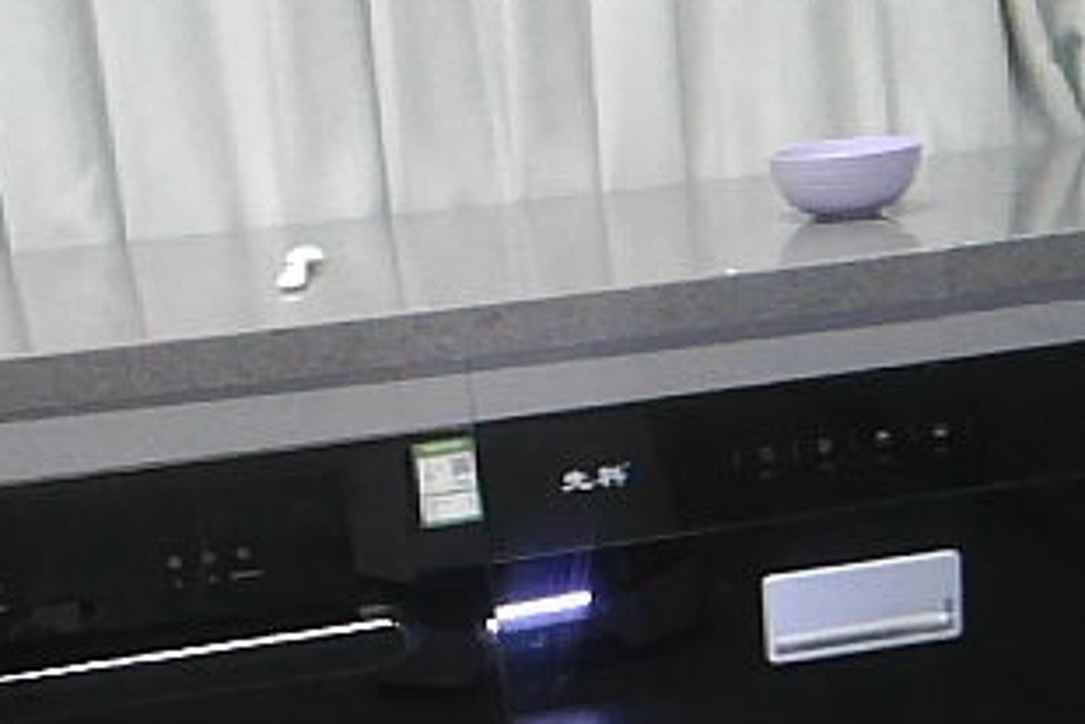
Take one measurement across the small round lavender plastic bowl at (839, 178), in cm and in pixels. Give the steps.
True span ≈ 11.3 cm
Opposite edges: (775, 178), (911, 178)
Apparent span = 911 − 775 = 136 px
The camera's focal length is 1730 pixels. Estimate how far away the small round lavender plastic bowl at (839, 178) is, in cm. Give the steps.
Distance from the camera = focal length × true span ÷ apparent span = 1730 × 11.3 ÷ 136 = 143.7 cm
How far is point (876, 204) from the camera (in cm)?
145.7
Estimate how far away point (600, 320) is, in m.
1.260
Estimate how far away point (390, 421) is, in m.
1.262
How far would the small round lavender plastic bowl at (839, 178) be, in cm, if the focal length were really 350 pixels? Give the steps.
Distance from the camera = focal length × true span ÷ apparent span = 350 × 11.3 ÷ 136 = 29.1 cm
